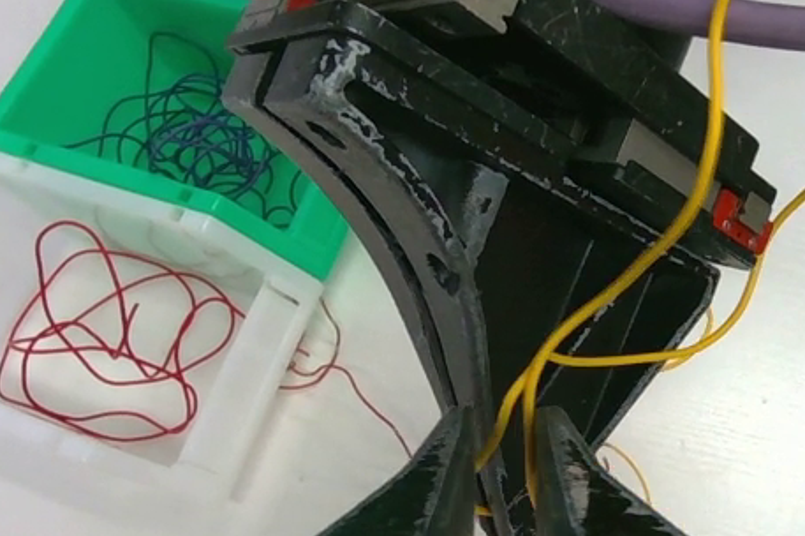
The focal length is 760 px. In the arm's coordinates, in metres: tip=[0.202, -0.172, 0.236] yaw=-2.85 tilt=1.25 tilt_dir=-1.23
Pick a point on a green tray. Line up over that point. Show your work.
Green tray: pixel (80, 76)
Going straight down, the gripper lands at: (513, 436)
Offset right in the picture ≈ -0.255 m
Offset up in the picture ≈ 0.238 m
Picture right, in the arm's axes = (cos(yaw), sin(yaw)) = (cos(-2.85), sin(-2.85)) = (-0.958, -0.287)
Picture up, in the arm's axes = (-sin(yaw), cos(yaw)) = (0.287, -0.958)
Move = offset right × picture right + offset up × picture up = -0.255 × (-0.958, -0.287) + 0.238 × (0.287, -0.958) = (0.313, -0.155) m
Goal = tip + move = (0.202, -0.172) + (0.313, -0.155) = (0.515, -0.327) m
Distance to move = √(0.313² + (-0.155)²) = 0.349 m
Lined up to begin with (within 0.02 m)? 0.349 ≥ 0.02, so no
